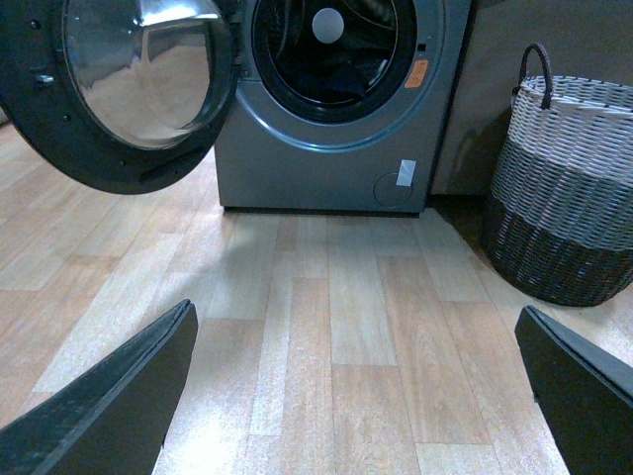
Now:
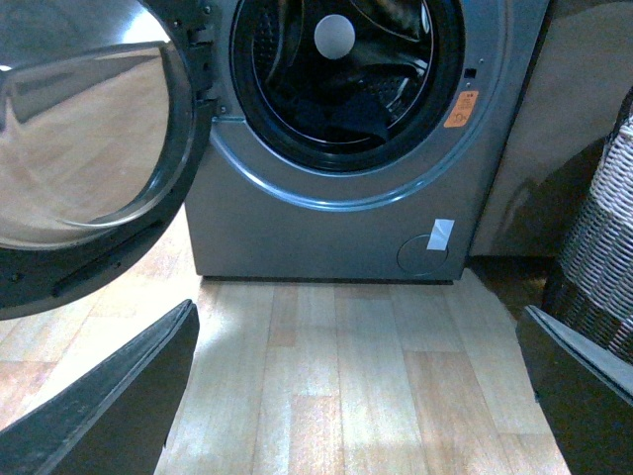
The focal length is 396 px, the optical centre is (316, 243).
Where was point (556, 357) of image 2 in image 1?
on the gripper
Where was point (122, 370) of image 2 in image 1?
on the gripper
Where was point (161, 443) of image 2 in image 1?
on the gripper
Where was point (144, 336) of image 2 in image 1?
on the gripper
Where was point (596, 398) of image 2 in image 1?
on the gripper
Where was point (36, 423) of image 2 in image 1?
on the gripper
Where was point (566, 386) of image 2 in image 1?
on the gripper
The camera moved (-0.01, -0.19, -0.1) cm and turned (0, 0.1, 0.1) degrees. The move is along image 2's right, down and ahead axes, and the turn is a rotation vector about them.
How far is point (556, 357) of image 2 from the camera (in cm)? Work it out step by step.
Match in image 1: it moves with the camera, so can't triangulate
Estimated depth ~ 8.6 cm
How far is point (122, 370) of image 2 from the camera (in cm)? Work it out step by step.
Match in image 1: it moves with the camera, so can't triangulate
Estimated depth ~ 7.4 cm
